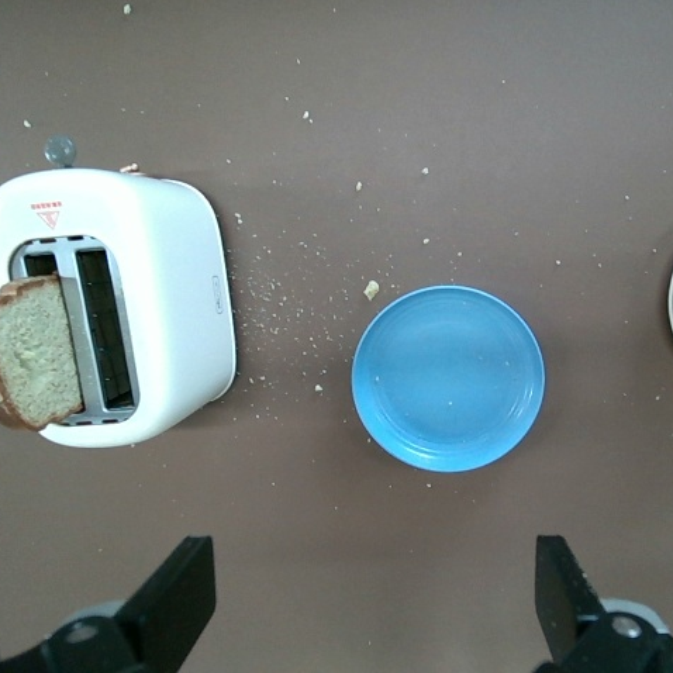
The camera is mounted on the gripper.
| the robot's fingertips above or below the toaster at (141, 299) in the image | below |
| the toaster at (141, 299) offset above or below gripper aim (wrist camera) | up: 7.2 centimetres |
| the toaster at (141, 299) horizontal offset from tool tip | left: 19.9 centimetres |
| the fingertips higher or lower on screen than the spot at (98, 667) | higher |
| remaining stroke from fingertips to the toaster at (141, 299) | 26.3 centimetres |
